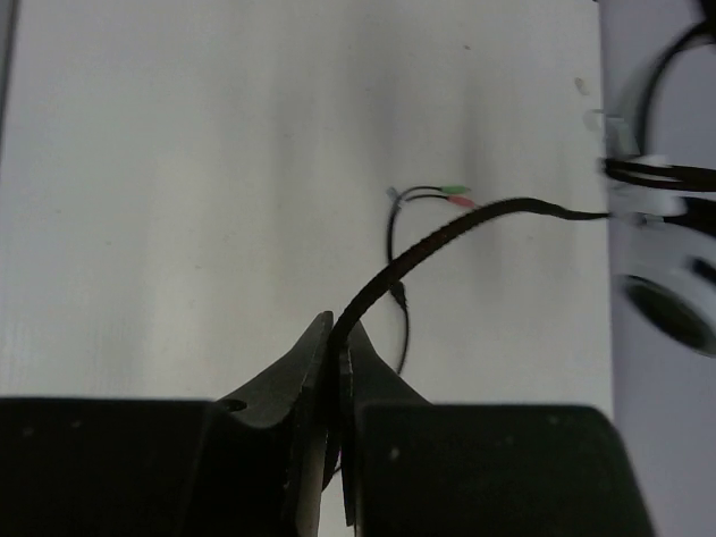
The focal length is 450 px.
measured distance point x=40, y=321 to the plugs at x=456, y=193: 41 cm
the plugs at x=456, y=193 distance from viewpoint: 50 cm
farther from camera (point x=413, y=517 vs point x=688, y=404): point x=688, y=404
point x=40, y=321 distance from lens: 30 cm
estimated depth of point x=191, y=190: 36 cm
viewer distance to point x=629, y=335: 61 cm
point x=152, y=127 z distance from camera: 35 cm
